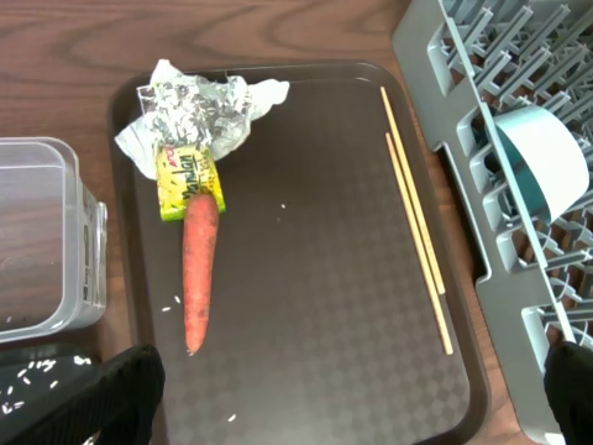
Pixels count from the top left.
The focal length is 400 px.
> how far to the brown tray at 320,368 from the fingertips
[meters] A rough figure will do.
0.29 metres
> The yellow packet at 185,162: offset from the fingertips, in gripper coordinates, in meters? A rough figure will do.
0.15 metres left, 0.04 metres down, 0.28 metres forward
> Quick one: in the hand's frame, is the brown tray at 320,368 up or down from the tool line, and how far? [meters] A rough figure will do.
0.21 metres down
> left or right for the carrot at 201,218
left
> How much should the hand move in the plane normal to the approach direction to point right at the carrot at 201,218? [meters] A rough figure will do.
0.13 metres left, 0.08 metres down
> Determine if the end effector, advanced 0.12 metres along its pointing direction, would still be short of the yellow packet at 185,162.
yes
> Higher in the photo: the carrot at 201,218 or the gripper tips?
the carrot at 201,218
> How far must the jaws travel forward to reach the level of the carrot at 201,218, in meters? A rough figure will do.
0.24 metres
